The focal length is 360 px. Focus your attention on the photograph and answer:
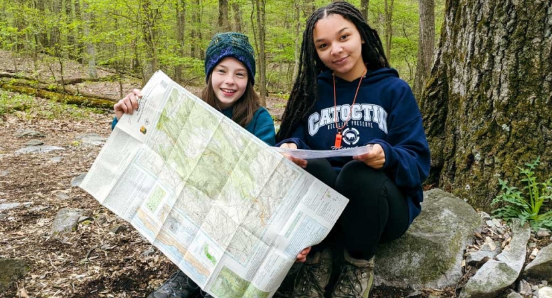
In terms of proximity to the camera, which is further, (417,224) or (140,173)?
(417,224)

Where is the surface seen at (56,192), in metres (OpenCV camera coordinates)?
(-1.96, 0.39, 3.23)

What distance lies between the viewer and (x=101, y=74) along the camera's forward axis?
1454 cm

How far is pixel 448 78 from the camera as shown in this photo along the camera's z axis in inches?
97.0

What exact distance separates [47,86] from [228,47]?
890 cm

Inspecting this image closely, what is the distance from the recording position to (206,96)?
197cm

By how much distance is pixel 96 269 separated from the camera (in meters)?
2.10

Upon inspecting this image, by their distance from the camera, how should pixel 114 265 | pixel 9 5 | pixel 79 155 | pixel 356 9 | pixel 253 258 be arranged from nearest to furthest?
pixel 253 258
pixel 356 9
pixel 114 265
pixel 79 155
pixel 9 5

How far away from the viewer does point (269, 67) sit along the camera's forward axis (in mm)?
19484

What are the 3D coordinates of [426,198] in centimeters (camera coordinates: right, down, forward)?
(94, 31, 227)

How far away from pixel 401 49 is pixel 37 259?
36.1 feet

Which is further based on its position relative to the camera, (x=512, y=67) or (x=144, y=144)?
(x=512, y=67)

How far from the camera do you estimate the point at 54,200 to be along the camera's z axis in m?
3.06

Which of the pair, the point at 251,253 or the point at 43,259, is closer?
the point at 251,253

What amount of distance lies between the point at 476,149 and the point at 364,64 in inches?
38.9

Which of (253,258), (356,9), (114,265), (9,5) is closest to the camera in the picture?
(253,258)

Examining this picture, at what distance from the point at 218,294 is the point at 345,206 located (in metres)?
0.63

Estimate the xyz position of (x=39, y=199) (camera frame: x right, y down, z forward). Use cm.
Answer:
(-201, 43, 308)

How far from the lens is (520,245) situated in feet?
6.04

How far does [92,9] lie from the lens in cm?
787

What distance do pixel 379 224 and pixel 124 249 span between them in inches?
65.9

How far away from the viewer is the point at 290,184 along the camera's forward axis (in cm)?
144

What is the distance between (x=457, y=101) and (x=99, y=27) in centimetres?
939
